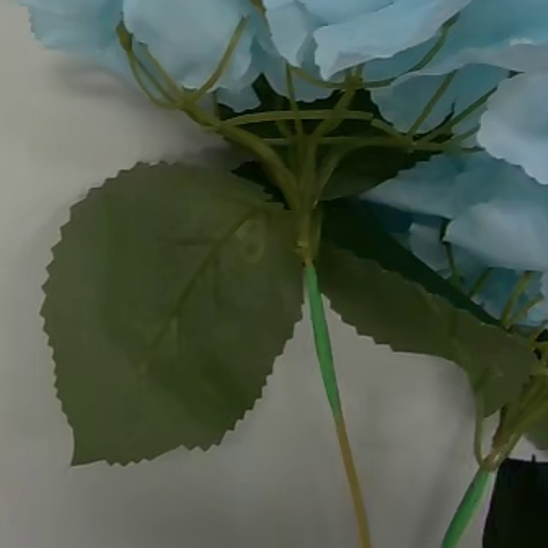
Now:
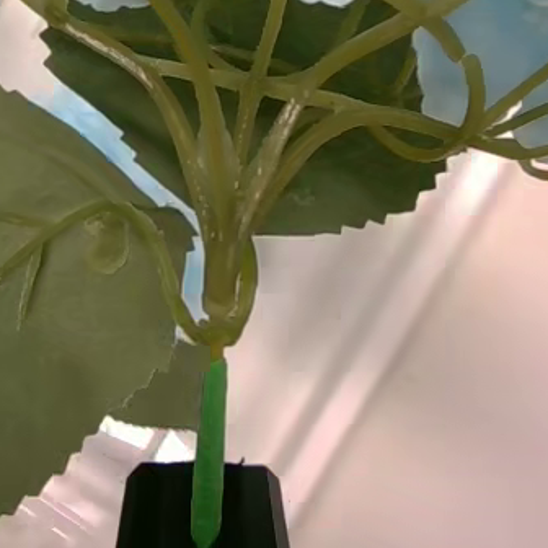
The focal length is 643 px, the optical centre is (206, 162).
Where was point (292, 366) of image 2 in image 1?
out of view
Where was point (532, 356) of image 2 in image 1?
out of view
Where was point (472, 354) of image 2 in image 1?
out of view
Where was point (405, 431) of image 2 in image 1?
out of view
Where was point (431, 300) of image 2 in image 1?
out of view
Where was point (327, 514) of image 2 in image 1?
out of view
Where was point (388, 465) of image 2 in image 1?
out of view
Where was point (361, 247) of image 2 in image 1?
out of view
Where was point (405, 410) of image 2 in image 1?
out of view
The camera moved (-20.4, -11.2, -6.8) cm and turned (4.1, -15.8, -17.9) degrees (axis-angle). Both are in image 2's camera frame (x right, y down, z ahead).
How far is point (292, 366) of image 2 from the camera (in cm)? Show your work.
Same point in image 1: out of view, so can't triangulate
Depth ≈ 31.1 cm
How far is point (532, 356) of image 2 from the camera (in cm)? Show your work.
Same point in image 1: out of view, so can't triangulate
Depth ≈ 29.6 cm
